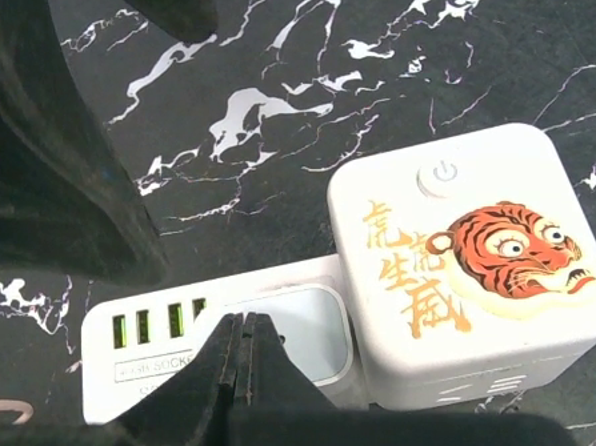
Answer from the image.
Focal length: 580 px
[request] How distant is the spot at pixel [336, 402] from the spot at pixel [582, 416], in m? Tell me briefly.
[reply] roughly 0.098 meters
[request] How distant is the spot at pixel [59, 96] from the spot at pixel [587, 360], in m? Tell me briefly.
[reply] roughly 0.193 meters
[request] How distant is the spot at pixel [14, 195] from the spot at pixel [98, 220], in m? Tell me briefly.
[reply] roughly 0.016 meters
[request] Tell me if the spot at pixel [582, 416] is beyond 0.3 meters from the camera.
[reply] No
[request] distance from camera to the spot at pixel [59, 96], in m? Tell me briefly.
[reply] Around 0.082 meters.
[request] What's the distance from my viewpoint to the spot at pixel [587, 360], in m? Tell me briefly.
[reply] Looks like 0.202 meters.
